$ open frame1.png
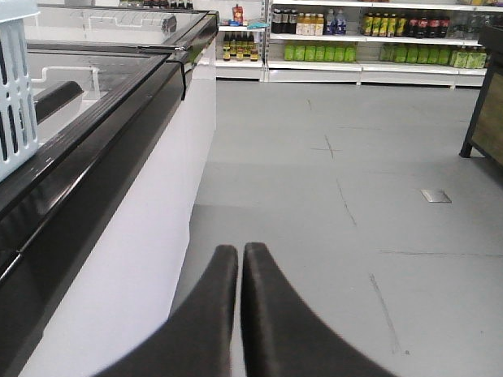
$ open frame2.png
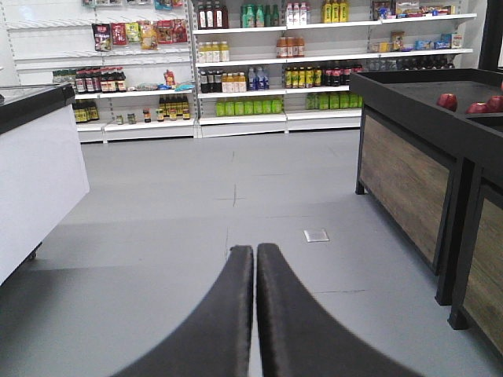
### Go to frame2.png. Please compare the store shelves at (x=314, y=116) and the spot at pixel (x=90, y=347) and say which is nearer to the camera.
Looks like the spot at pixel (x=90, y=347).

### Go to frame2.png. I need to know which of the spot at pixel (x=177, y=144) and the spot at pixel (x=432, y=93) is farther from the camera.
The spot at pixel (x=177, y=144) is the farther one.

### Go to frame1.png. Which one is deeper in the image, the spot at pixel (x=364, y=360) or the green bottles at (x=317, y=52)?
The green bottles at (x=317, y=52) is further.

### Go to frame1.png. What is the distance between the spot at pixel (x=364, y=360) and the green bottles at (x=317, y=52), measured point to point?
Looks like 4.13 metres.

